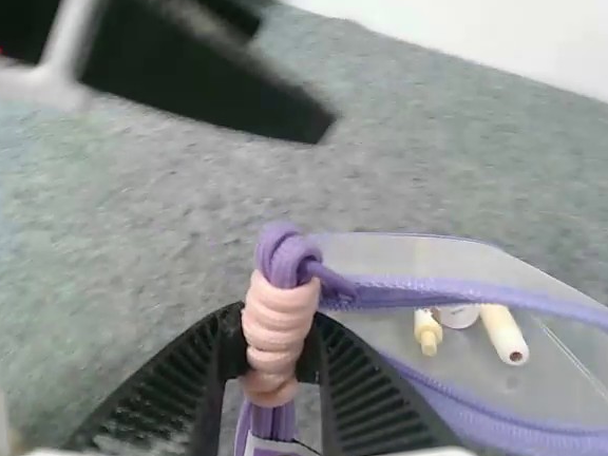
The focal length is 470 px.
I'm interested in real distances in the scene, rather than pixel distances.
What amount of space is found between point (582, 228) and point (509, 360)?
5.89 inches

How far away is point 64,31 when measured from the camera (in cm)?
9.5

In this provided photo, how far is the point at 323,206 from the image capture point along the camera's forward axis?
0.370 m

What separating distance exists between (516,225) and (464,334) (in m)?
0.123

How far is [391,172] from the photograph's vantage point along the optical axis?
39.3 centimetres

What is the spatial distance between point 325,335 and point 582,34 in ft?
1.489

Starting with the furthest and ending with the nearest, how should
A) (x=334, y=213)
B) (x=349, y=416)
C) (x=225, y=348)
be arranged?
(x=334, y=213), (x=225, y=348), (x=349, y=416)

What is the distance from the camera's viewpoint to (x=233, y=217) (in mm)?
363

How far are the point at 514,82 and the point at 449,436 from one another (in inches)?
18.57

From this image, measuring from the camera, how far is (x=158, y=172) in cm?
39.8

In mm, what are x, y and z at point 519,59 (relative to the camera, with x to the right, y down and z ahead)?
(218, -170, 482)

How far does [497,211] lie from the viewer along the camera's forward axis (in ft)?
1.186

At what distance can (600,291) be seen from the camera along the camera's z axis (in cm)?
31.3

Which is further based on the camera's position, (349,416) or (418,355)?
(418,355)

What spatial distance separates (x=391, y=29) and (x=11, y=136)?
40.9cm

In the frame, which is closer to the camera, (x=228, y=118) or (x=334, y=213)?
(x=228, y=118)

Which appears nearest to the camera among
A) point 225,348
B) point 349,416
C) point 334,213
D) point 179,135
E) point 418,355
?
point 349,416

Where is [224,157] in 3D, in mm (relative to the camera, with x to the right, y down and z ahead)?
(-69, -60, 410)

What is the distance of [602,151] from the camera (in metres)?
0.405

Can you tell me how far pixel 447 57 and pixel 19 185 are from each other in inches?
17.00

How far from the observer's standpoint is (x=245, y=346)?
0.118 metres

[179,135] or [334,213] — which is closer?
[334,213]

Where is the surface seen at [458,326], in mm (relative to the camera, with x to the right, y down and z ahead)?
(87, 56, 270)
